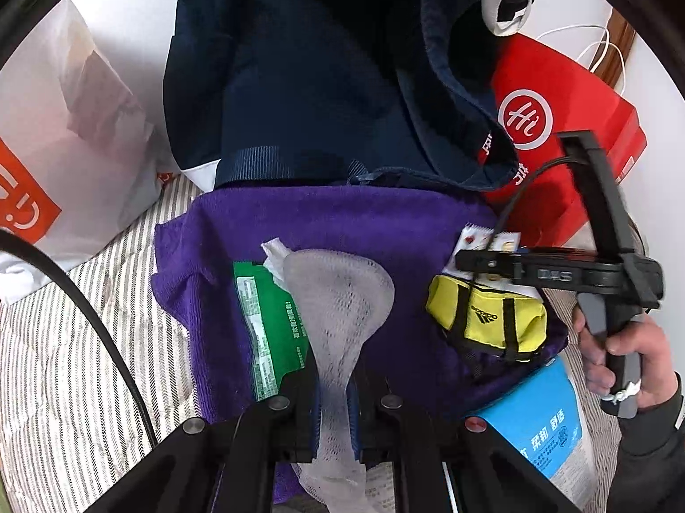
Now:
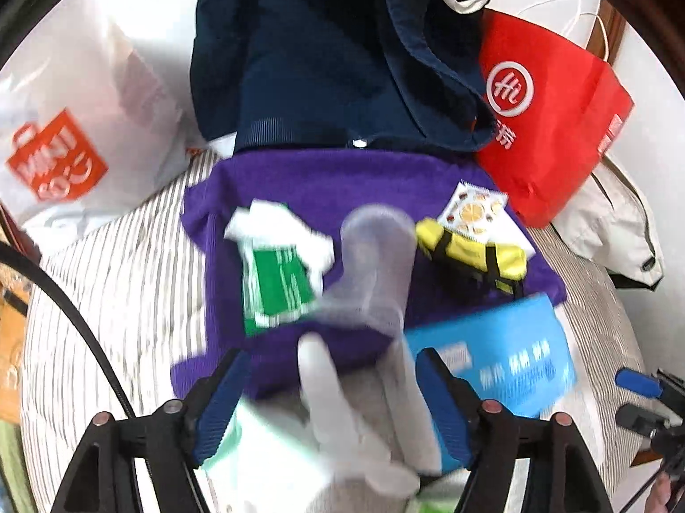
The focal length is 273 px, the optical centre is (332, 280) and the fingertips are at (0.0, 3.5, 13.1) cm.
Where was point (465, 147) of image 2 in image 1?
[478, 186]
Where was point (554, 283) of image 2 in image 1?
[562, 335]
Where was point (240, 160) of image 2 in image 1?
[223, 196]
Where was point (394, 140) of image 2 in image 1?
[401, 175]
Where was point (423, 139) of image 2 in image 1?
[433, 175]
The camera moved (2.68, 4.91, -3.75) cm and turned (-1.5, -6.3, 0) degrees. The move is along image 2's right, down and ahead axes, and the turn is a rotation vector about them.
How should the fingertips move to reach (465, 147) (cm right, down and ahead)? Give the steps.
In image 1: (478, 186)
Lens distortion: large, but it mostly cancels out here
Without the rotation = (478, 186) rotated by (1.5, 6.3, 0) degrees = (521, 171)
Parallax in x = 521 - 465 = 56 px
Pixels from centre = 521 - 332 = 189 px
Depth = (focal length × move right - pixels from centre × move ahead) / parallax = (273 × 2.68 - 189 × (-3.75)) / 56 = (731.64 - (-708.75)) / 56 = 1440.39 / 56 = 25.7 cm
Right of the camera ≈ 15.2 cm
Down from the camera ≈ -15.1 cm
Offset = (right, down, depth) - fingertips = (15.2, -15.1, 25.7) - (0.0, 3.5, 13.1) = (15.2, -18.6, 12.6) cm
Between the fingers? no
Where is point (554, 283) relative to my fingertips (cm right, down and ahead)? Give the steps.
In image 1: (562, 335)
Lens distortion: too large to triangulate
Depth ≈ 22.0 cm
Right of the camera ≈ 23.7 cm
Down from the camera ≈ 0.3 cm
Offset = (right, down, depth) - fingertips = (23.7, 0.3, 22.0) - (0.0, 3.5, 13.1) = (23.7, -3.2, 8.9) cm
Between the fingers? no
